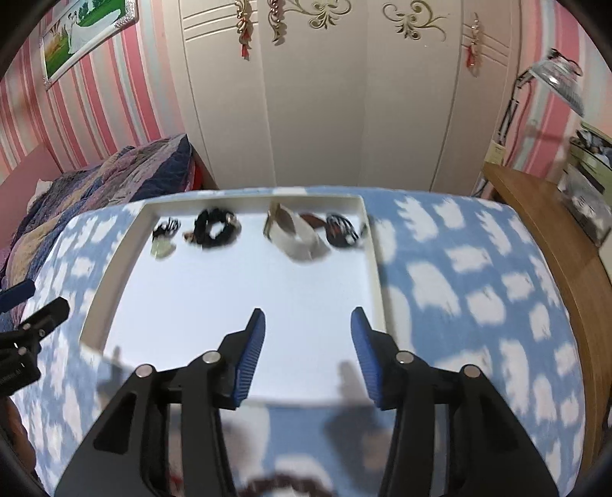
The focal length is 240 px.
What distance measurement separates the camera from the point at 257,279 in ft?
0.833

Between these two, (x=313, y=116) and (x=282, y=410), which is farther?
(x=313, y=116)

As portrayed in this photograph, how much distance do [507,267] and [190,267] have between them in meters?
0.431

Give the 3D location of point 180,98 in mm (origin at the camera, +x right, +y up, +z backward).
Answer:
(-543, 658, -752)

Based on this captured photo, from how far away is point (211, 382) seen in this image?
0.064 metres

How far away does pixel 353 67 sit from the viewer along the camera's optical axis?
68.6 centimetres

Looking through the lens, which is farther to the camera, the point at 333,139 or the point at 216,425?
the point at 333,139

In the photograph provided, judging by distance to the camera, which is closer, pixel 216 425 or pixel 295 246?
pixel 216 425

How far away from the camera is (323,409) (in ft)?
0.556

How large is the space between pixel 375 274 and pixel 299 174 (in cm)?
95.1

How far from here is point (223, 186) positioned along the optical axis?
3.683ft

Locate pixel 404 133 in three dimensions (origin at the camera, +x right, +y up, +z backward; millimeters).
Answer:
(432, 518, -881)

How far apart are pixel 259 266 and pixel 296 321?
0.080 metres

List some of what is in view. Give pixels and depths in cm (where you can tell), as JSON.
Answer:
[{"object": "wooden desk", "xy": [555, 229]}, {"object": "wooden bead bracelet", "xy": [279, 484]}, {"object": "white strap", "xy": [295, 233]}, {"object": "white tray", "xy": [373, 268], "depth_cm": 23.0}, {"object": "black scrunchie", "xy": [216, 229], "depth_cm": 30.2}]

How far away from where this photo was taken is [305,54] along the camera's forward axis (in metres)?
0.651

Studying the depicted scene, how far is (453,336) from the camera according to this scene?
0.201m

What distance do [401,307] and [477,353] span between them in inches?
4.14

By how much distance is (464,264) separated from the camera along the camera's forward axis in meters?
0.253
